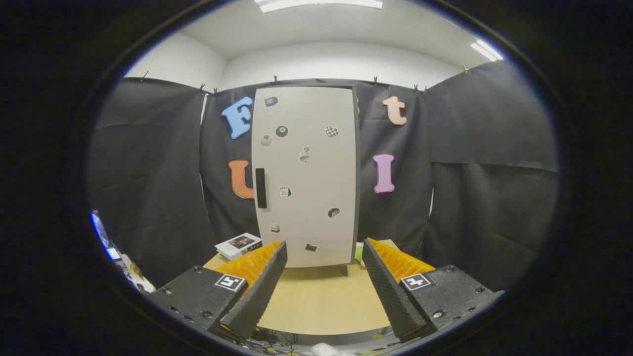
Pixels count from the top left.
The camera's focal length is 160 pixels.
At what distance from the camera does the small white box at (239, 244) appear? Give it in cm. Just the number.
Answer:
73.9
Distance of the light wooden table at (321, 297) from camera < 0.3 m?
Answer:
no
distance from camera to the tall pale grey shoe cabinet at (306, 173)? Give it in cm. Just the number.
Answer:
50.5
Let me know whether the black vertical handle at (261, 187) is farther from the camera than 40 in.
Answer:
no
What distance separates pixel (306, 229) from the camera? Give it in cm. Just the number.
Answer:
52.6
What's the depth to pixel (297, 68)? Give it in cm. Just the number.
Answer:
101.6
